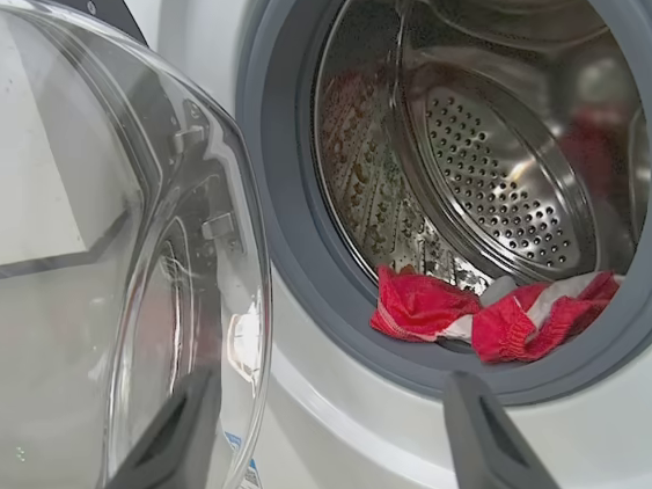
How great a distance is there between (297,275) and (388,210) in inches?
12.00

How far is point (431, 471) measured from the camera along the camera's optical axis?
46.3 cm

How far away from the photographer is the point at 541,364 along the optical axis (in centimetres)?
36.8

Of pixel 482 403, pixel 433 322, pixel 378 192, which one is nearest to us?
pixel 482 403

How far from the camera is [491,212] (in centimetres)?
78.0

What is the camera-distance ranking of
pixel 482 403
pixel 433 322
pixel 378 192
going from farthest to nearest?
pixel 378 192 > pixel 433 322 > pixel 482 403

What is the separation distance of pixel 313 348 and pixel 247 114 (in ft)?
0.689

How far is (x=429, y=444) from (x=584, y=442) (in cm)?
13.5

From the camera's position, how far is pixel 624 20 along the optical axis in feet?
0.922

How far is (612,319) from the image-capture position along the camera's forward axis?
327mm

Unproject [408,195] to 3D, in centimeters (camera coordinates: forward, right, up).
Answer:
(80.9, 11.2, 6.6)

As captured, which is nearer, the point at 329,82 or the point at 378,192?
the point at 329,82

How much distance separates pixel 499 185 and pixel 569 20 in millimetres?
208

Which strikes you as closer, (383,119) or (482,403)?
(482,403)

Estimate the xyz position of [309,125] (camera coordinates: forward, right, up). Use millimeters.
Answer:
(525, -16, 103)

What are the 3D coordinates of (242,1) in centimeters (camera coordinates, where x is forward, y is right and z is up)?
(43.3, -6.0, 17.0)

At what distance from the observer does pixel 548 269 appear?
2.452 ft

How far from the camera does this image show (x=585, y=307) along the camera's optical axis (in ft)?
1.392

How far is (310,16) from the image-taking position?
436mm

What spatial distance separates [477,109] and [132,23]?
0.466 metres

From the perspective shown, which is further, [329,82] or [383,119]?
[383,119]

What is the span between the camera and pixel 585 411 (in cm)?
36.1

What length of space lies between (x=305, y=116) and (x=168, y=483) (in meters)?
0.460
